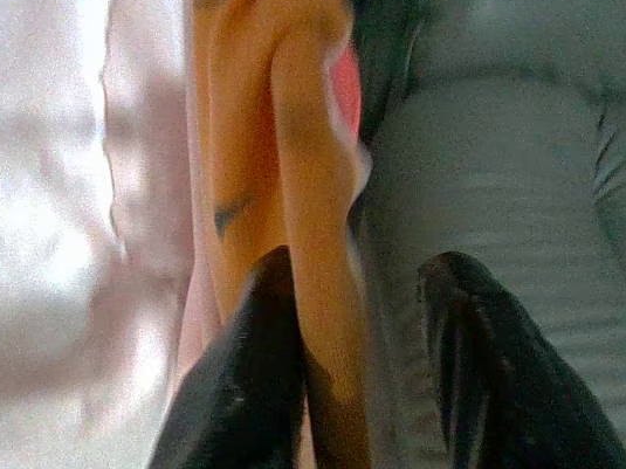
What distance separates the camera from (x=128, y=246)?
309mm

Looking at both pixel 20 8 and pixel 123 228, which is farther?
pixel 123 228

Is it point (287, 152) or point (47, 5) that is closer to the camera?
point (287, 152)

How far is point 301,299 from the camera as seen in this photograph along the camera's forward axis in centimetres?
7.2

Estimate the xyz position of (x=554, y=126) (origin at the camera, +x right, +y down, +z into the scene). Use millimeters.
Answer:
(239, -107, 462)

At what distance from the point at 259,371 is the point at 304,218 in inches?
0.95

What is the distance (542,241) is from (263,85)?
38.2 centimetres

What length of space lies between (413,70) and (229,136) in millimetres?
457

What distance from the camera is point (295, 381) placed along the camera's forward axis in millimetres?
68

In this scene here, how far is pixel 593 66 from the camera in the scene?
0.50 m

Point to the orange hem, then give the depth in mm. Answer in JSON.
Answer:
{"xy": [328, 314], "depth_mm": 72}

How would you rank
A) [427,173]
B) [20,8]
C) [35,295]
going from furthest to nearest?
1. [427,173]
2. [35,295]
3. [20,8]

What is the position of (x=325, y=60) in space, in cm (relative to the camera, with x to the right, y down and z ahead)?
(0.2, -2.9, 7.9)

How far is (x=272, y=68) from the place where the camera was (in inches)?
3.20

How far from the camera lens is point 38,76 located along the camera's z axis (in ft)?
0.74

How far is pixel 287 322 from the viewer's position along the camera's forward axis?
72 mm

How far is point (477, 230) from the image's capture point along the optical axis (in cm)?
40.9

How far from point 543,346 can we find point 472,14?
46.8cm
